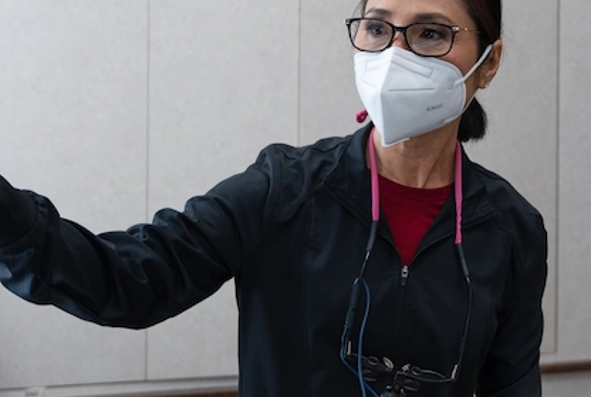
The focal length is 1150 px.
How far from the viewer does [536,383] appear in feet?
5.79

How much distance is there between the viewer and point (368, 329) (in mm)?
1603

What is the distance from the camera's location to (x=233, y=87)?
2746mm

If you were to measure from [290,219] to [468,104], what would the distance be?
34 cm

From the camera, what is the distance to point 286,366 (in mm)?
1623

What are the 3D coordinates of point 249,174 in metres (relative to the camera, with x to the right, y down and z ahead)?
(-0.06, -0.03, 1.64)

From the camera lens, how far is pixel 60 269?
4.56ft

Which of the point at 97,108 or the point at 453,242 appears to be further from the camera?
the point at 97,108

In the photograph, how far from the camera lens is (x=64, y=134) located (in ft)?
8.69

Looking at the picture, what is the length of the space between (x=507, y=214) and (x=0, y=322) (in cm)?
135

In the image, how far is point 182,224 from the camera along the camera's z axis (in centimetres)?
157

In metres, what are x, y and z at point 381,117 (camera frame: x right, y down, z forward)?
(0.12, -0.11, 1.61)

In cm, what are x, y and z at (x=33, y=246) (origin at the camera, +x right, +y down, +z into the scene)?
(-30, 6, 136)

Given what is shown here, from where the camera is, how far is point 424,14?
164 cm

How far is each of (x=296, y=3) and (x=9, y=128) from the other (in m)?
0.72

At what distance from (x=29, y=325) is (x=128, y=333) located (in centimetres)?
22

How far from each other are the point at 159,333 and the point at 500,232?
1222 mm

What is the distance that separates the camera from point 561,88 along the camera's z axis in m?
2.98

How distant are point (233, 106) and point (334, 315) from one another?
4.00ft

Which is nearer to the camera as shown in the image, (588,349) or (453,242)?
(453,242)
